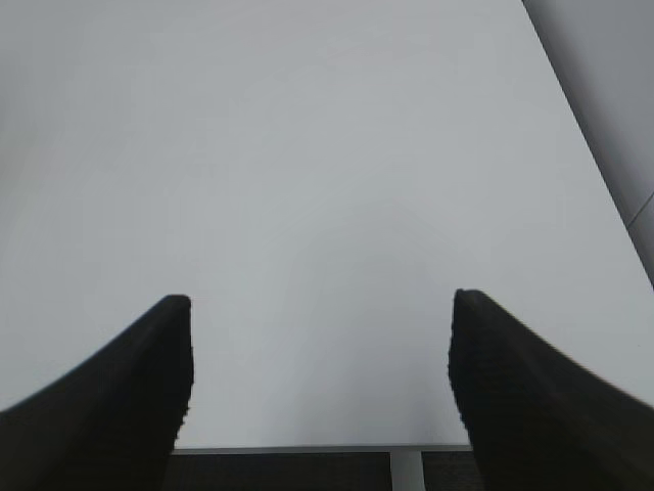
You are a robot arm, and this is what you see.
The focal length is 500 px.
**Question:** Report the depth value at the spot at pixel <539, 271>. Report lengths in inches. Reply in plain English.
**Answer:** The depth of the spot at pixel <539, 271> is 15.8 in.

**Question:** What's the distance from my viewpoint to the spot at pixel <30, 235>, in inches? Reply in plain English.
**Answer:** In this image, the depth of the spot at pixel <30, 235> is roughly 16.7 in.

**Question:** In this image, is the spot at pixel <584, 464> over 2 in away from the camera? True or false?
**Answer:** True

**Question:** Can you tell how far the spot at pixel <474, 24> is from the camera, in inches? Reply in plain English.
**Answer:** Relative to the camera, the spot at pixel <474, 24> sits at a depth of 23.7 in.

